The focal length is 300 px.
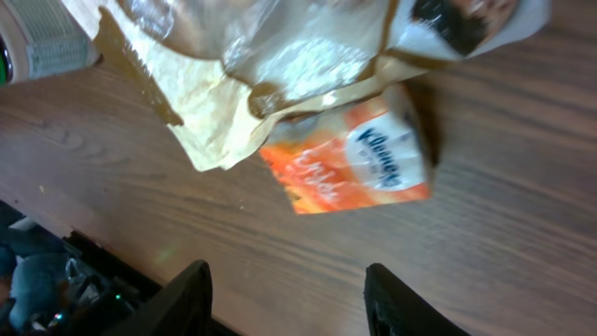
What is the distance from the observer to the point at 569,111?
0.113 meters

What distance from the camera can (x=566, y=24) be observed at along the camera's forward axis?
0.103 meters

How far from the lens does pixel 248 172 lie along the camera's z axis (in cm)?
21.4

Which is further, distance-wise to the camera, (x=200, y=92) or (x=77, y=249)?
(x=77, y=249)

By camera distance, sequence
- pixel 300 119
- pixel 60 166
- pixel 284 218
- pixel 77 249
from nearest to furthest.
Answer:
pixel 300 119, pixel 284 218, pixel 60 166, pixel 77 249

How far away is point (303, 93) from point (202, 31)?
0.054m

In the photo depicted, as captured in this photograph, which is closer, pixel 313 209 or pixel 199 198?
pixel 313 209

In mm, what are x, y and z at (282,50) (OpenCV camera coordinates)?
(-6, -50, 131)

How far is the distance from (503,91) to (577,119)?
0.089 ft

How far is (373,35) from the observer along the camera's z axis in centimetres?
12.1

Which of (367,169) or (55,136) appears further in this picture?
(55,136)

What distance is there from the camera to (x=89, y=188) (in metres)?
0.360

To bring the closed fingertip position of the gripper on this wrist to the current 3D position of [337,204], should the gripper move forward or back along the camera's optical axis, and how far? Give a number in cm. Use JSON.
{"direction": "forward", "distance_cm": 5.5}

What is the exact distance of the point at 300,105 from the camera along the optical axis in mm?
146

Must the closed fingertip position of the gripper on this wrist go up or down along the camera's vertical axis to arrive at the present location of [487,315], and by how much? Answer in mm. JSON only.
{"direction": "down", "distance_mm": 52}

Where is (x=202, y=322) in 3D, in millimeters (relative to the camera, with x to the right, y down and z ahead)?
(-26, 44, 85)

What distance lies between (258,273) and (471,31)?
0.775 ft

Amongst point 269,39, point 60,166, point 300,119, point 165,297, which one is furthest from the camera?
point 60,166

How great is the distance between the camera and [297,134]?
14.2 centimetres

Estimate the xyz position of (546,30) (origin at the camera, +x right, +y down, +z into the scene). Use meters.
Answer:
(0.089, -0.048, 0.106)

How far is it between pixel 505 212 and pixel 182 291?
5.71 inches

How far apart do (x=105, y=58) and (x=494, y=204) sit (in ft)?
0.900

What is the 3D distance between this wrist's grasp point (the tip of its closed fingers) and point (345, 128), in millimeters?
62

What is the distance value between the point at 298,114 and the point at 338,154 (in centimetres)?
3.2

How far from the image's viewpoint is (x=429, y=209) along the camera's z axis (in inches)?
6.32

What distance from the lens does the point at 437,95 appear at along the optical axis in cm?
13.3

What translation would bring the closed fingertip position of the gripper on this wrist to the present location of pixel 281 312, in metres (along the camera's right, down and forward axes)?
(-0.014, 0.101, 0.188)
